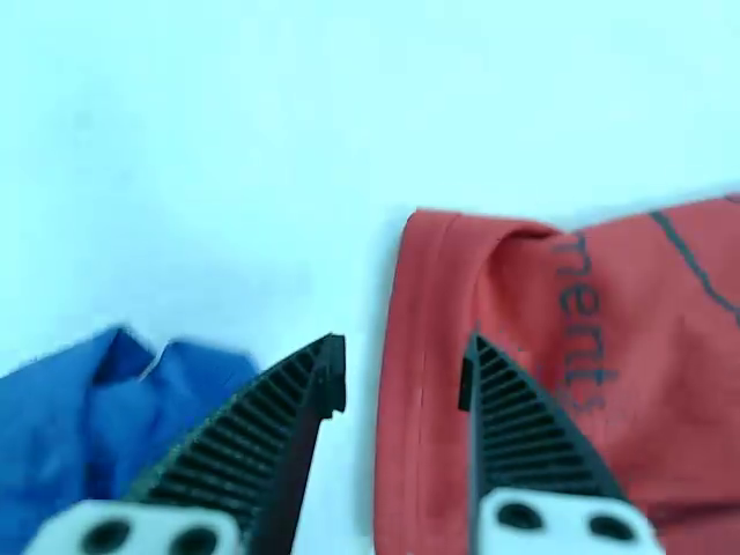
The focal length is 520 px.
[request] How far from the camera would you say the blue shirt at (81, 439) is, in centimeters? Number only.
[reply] 17.5
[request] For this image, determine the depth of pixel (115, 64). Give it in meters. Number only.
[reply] 0.240
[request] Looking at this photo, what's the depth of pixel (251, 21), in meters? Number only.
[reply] 0.226
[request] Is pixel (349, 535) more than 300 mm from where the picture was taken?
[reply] no
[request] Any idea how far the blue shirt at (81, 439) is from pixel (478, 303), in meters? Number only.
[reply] 0.146
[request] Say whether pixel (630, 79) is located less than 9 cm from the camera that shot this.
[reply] no
